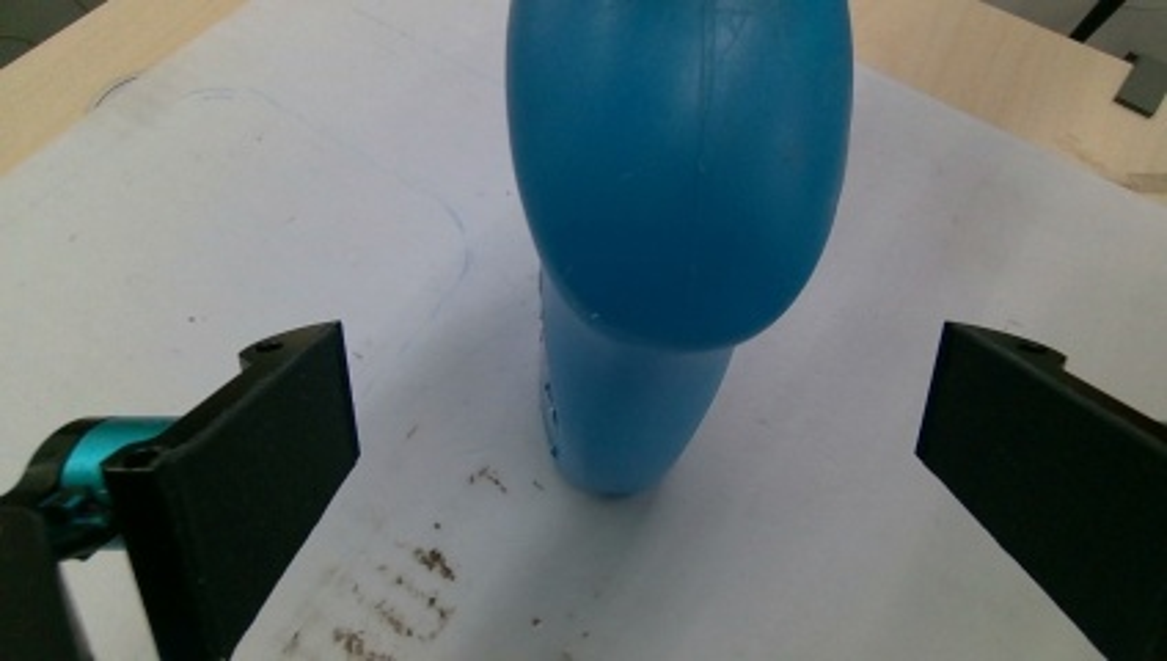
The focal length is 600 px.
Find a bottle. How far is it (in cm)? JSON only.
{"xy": [675, 218], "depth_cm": 8.0}
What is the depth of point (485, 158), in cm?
27.8
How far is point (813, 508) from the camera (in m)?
0.216
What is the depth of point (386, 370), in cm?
23.4
